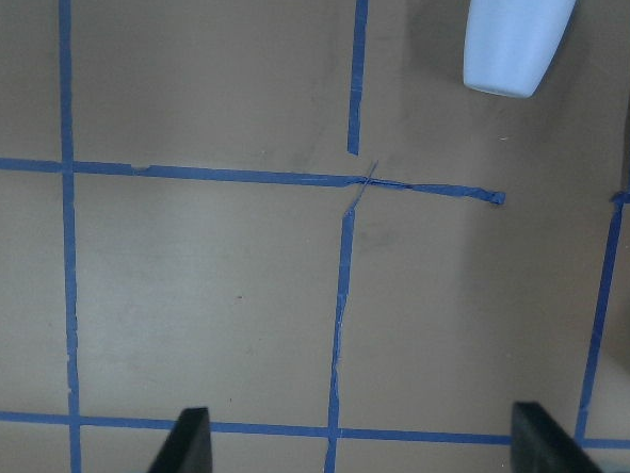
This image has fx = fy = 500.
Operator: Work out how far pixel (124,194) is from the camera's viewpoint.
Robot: I'd say 42.9 centimeters.
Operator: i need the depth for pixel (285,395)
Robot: Close to 46.6 centimeters.
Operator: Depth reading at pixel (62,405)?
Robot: Roughly 46.9 centimeters.
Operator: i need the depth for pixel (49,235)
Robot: It's roughly 43.7 centimeters from the lens.
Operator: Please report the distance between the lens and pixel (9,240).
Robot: Roughly 43.7 centimeters.
